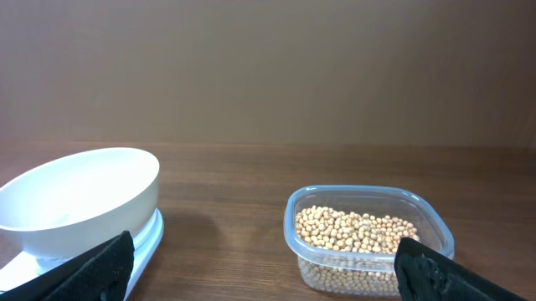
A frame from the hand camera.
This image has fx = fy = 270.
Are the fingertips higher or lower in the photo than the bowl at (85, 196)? lower
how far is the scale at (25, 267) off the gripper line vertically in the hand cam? down 17.1 centimetres
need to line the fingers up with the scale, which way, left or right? left
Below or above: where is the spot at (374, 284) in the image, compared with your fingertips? below
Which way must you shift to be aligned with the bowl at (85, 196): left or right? left
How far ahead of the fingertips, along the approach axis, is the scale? ~14.3 centimetres
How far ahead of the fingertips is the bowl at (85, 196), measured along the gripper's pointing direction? ~23.1 centimetres
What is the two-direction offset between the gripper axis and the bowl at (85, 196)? left 24.5 centimetres, down 13.7 centimetres
